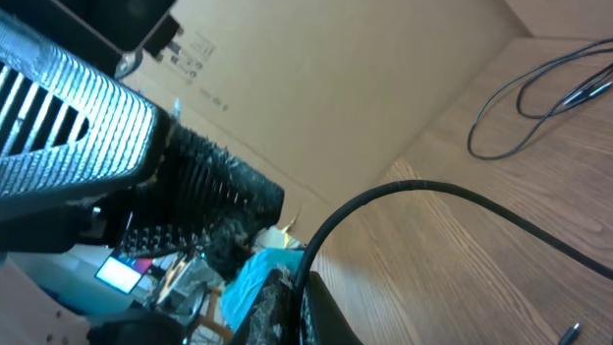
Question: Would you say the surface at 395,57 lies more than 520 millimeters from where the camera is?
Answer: yes

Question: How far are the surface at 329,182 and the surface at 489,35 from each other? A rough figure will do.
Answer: The segment joining the surface at 329,182 and the surface at 489,35 has a length of 527 millimeters.

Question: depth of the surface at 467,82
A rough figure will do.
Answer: Along the camera's viewing axis, the surface at 467,82 is 793 millimeters out.

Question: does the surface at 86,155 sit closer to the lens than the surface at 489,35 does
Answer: yes

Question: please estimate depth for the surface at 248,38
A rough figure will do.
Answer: Measured from the camera, the surface at 248,38 is 722 millimeters away.

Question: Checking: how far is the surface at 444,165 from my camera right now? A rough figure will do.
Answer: The surface at 444,165 has a depth from the camera of 672 millimeters.

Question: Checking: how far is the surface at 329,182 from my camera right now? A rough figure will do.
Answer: The surface at 329,182 appears at a camera distance of 875 millimeters.

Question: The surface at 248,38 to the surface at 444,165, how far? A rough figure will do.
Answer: Taking depth into account, the surface at 248,38 and the surface at 444,165 are 516 millimeters apart.

